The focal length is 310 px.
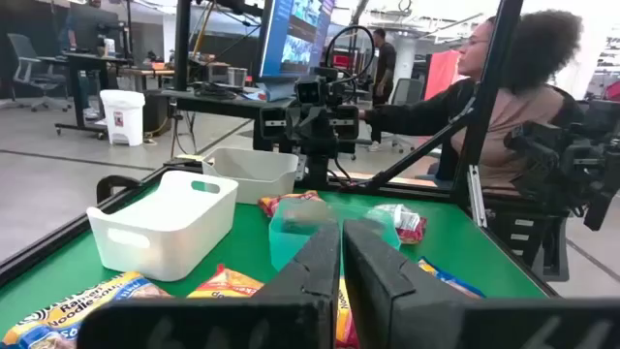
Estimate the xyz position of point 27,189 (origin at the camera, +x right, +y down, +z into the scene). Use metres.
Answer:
(-2.310, 0.098, 2.515)

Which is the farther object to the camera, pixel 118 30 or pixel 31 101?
pixel 31 101

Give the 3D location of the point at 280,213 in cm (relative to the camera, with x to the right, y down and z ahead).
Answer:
(-5.2, 5.9, 51.0)

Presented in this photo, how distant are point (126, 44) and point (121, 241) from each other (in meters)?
4.734

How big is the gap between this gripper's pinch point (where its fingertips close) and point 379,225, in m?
0.429

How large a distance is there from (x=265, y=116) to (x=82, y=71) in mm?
4849

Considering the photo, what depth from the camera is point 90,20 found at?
3777 millimetres

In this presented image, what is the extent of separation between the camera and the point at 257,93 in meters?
1.203

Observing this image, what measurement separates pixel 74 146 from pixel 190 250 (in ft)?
13.458

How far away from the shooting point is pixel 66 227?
1.569 ft

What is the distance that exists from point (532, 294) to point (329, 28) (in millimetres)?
1432

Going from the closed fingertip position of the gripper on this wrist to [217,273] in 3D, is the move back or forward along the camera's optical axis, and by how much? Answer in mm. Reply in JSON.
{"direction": "forward", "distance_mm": 288}

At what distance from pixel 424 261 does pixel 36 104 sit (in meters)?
6.258

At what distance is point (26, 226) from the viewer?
2.041m

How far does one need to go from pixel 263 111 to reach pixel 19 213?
252.7cm

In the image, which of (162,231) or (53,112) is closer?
(162,231)

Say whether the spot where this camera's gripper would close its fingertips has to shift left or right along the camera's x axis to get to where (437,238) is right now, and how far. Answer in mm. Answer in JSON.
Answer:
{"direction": "right", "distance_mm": 226}

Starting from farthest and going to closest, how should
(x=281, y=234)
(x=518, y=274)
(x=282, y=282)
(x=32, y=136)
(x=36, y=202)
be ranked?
(x=32, y=136) > (x=36, y=202) > (x=518, y=274) > (x=281, y=234) > (x=282, y=282)

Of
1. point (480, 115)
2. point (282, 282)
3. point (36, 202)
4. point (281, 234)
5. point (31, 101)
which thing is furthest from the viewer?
point (31, 101)

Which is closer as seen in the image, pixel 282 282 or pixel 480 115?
pixel 282 282

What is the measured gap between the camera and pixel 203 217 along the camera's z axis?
43.1 centimetres

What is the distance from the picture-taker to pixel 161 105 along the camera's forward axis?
433.3 cm

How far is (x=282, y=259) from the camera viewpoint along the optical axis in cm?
44.8

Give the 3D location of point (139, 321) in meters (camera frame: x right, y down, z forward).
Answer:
(-0.020, 0.017, 0.036)

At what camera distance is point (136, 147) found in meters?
3.800

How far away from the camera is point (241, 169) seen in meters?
0.768

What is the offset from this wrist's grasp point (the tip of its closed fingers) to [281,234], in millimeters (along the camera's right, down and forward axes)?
(-53, 59, 323)
